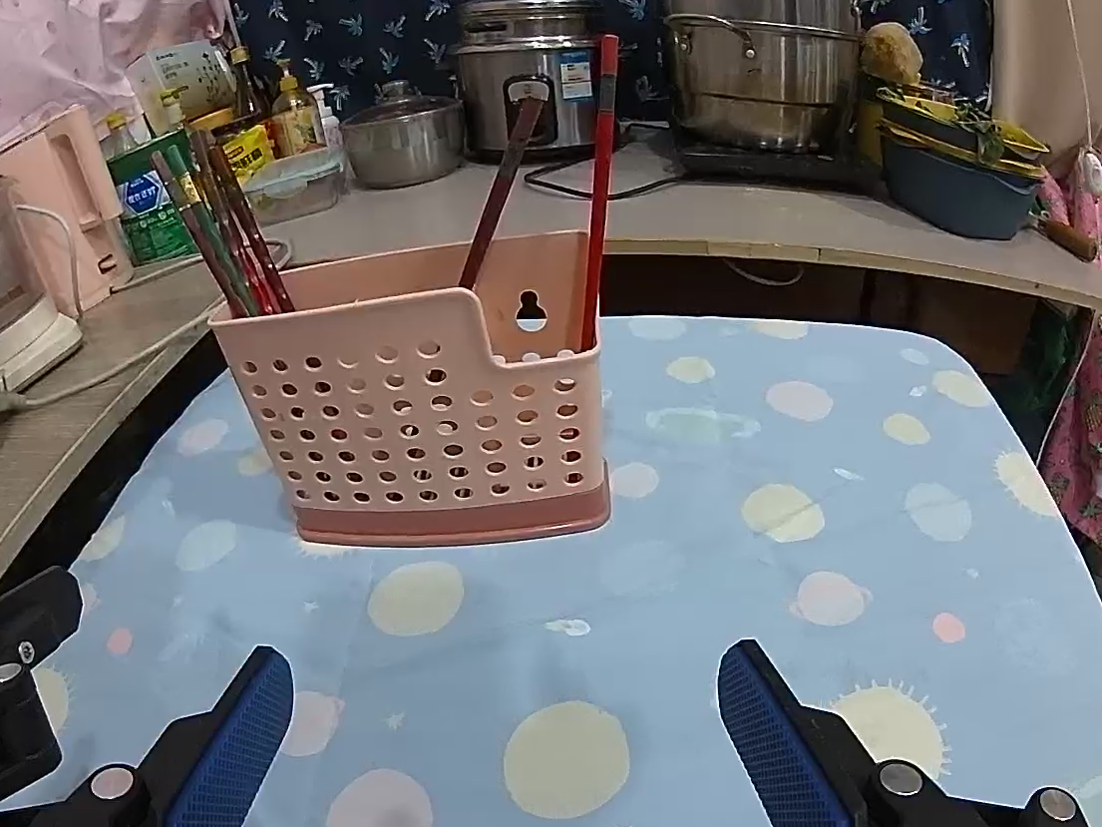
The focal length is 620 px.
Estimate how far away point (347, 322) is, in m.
0.254
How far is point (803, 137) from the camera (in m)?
0.627
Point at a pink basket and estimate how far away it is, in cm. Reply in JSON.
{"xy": [411, 413], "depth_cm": 28.6}
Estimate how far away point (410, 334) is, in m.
0.258
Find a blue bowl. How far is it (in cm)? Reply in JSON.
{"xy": [970, 202], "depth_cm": 50.9}
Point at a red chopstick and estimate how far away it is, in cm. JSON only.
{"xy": [610, 44], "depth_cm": 22.0}
